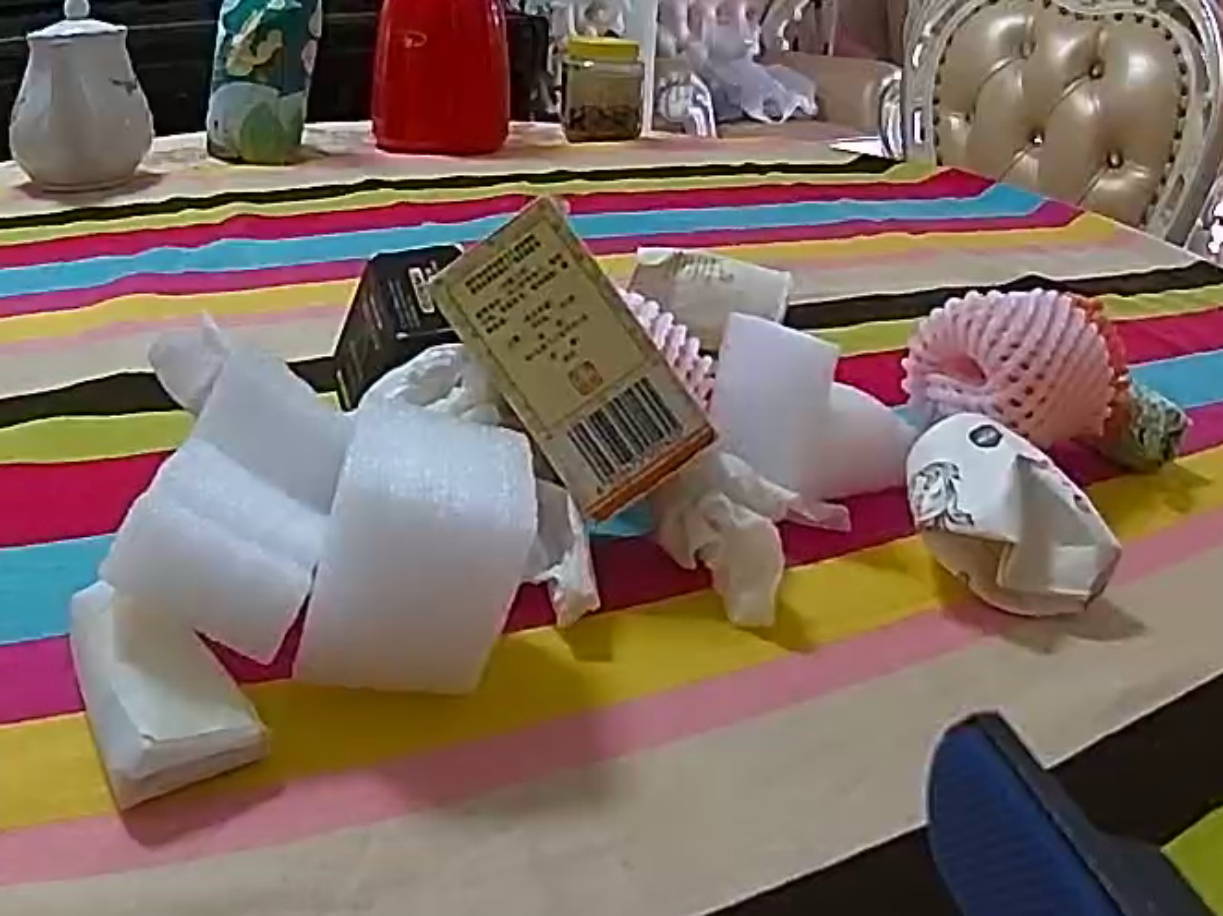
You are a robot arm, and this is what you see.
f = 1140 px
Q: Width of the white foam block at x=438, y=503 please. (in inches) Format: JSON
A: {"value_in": 2.0}
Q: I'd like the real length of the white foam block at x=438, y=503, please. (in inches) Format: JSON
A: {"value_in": 3.0}
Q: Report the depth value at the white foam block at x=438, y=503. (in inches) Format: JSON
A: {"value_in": 11.6}
